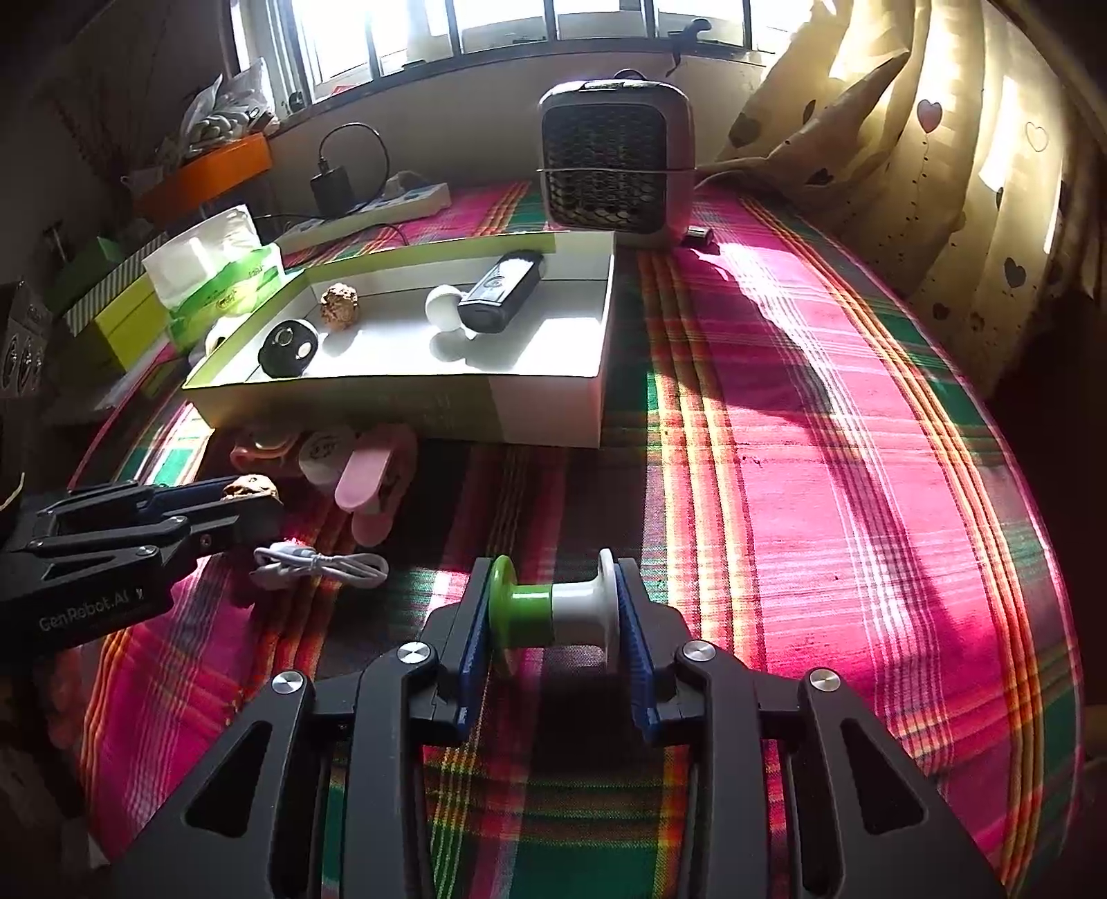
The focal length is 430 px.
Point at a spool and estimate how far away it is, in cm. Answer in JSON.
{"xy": [524, 613], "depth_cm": 10.0}
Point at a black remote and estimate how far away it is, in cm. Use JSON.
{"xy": [486, 310], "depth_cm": 20.8}
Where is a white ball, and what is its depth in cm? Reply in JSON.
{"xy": [443, 298], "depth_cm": 21.6}
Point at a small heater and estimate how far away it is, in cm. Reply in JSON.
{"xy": [620, 138], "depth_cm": 22.0}
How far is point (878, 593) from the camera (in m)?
0.109
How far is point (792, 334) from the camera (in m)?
0.205
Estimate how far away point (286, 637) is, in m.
0.123
